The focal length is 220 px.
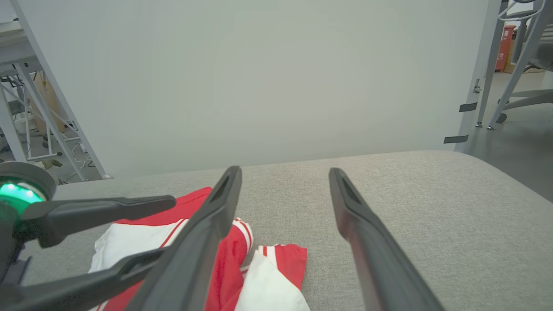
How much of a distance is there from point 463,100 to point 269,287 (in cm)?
69.3

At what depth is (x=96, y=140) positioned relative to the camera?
0.743 metres

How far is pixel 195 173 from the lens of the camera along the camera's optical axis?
474 millimetres

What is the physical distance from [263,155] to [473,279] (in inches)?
22.25

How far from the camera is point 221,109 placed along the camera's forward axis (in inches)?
25.47

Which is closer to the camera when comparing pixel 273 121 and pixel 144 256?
pixel 144 256

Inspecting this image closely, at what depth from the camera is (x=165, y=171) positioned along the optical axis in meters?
0.771

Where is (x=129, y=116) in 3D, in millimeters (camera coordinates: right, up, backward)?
(-464, 124, -686)

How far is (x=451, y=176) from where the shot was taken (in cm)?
35.4

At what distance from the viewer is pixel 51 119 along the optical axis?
121.5cm

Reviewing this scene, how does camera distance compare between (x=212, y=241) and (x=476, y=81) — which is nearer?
(x=212, y=241)

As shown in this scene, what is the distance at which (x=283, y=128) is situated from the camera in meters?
0.656

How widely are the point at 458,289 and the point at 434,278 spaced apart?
2.0 cm

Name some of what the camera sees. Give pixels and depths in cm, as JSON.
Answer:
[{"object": "pale wall", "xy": [260, 82], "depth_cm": 59.8}, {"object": "shirt", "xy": [282, 259], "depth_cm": 21.2}]

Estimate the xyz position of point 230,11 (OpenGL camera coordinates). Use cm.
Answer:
(-11.1, 34.9, -52.3)

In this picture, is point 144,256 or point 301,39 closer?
point 144,256

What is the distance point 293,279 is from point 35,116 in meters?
2.924

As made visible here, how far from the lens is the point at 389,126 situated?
24.61 inches
